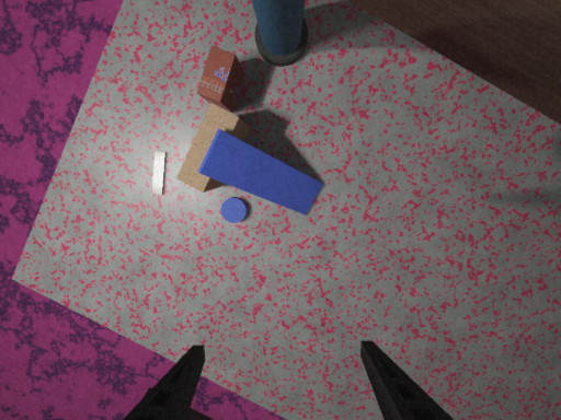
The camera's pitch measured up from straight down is 9 deg.
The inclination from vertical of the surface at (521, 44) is 0 deg.
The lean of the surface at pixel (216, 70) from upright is 90 deg.
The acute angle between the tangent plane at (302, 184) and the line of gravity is 53 deg.
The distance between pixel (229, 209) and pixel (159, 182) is 14.3 cm.
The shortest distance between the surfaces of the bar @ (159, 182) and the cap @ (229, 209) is 11.7 cm.
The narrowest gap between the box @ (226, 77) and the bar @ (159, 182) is 12.4 cm.
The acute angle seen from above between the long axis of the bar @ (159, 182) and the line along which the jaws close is 81 deg.
